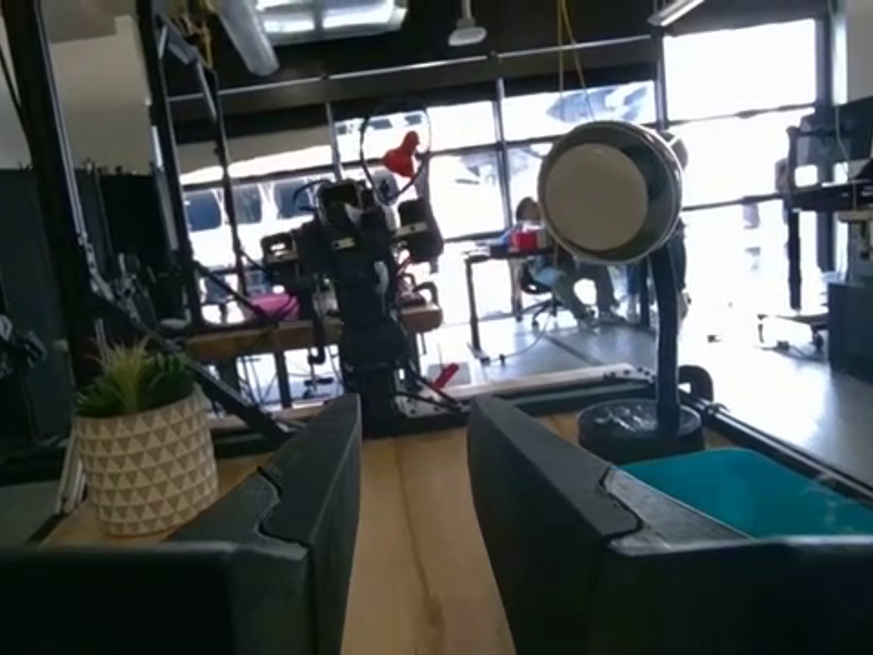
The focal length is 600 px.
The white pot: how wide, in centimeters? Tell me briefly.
Somewhere near 12.0cm.
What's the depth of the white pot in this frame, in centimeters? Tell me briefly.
About 57.3cm.
